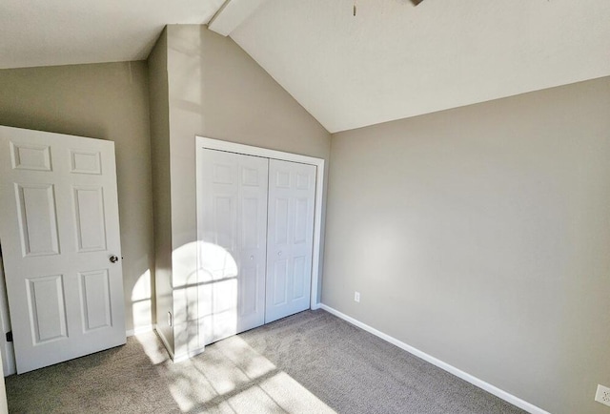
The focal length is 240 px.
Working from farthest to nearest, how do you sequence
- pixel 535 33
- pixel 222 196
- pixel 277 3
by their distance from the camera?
pixel 222 196 → pixel 277 3 → pixel 535 33

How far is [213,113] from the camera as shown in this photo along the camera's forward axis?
224cm

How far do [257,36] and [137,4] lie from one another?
0.95m

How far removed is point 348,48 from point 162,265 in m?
2.58

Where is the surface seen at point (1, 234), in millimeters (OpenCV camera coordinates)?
(-2280, 204, 1818)

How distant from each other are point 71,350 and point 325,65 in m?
3.42

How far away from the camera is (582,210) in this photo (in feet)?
5.37

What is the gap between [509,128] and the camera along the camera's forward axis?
1.90 m

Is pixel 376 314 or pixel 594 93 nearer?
pixel 594 93

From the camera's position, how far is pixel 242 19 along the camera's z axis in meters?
2.03

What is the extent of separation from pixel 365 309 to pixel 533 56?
2.67 m

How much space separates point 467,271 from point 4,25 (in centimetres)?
364

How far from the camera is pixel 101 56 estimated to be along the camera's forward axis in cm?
212

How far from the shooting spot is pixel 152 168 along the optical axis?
250 cm

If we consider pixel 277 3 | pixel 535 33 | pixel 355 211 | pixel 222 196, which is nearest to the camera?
pixel 535 33

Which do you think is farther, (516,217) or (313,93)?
(313,93)

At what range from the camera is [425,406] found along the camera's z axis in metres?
1.84

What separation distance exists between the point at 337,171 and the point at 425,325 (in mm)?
1965

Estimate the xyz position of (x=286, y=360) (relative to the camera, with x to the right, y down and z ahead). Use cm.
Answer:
(-18, 145, 229)

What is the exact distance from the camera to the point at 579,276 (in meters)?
1.66

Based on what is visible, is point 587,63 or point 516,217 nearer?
point 587,63

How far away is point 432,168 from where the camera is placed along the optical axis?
2.32m

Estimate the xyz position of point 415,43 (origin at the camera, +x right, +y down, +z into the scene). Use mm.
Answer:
(797, -1184, 1753)
